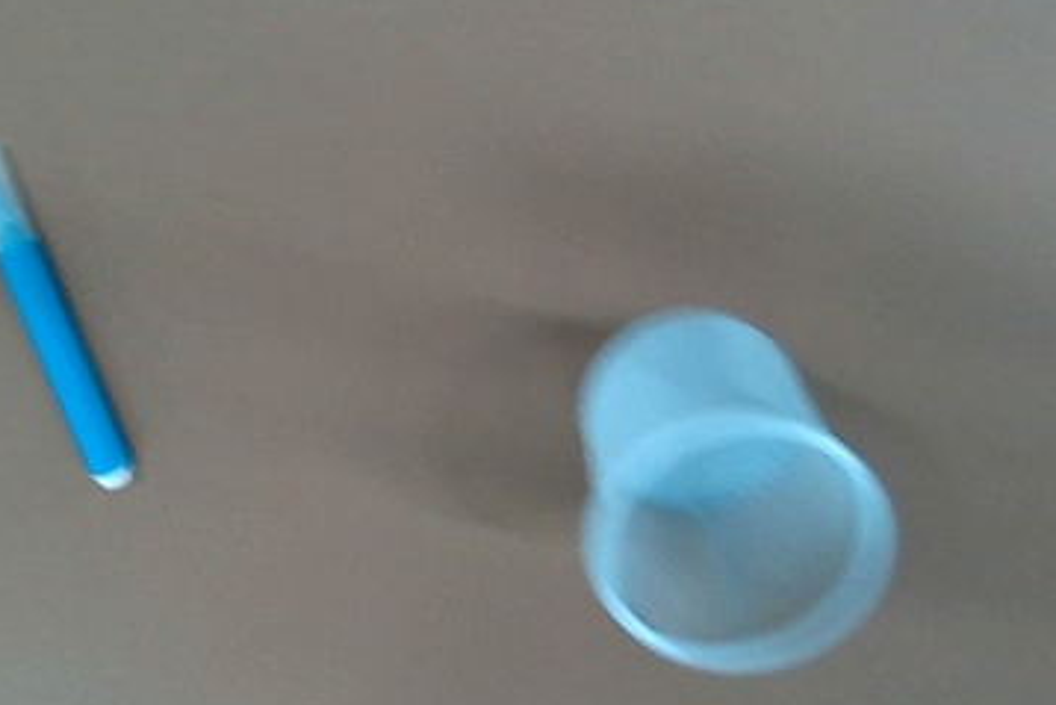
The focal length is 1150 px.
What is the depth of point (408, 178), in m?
0.398
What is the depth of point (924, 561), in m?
0.466
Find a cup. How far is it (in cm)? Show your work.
Position in the image: (735, 529)
Edges: (600, 353), (821, 652)
Size in pixels = sqrt((821 - 600)**2 + (652 - 353)**2) = 372 px
Physical size ~ 13.4 cm
Depth = focal length * physical size / size in pixels = 1150 * 13.4 / 372 = 41.4 cm
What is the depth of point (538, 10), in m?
0.372
